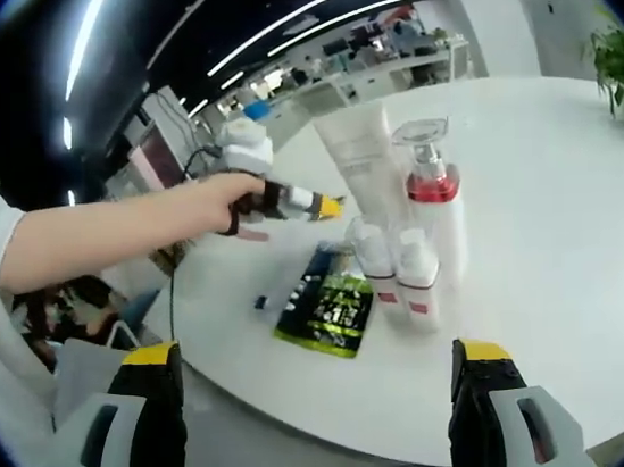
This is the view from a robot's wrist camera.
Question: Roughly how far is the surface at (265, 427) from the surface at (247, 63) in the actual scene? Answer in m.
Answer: About 4.922 m

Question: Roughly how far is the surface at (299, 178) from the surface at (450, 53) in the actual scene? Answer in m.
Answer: About 1.528 m

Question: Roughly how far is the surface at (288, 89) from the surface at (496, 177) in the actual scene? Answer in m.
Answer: About 4.518 m

